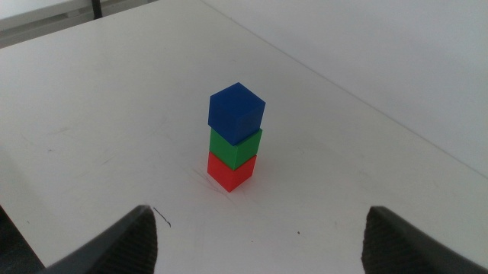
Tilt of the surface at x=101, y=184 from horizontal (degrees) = 0 degrees
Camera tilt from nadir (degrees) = 44 degrees
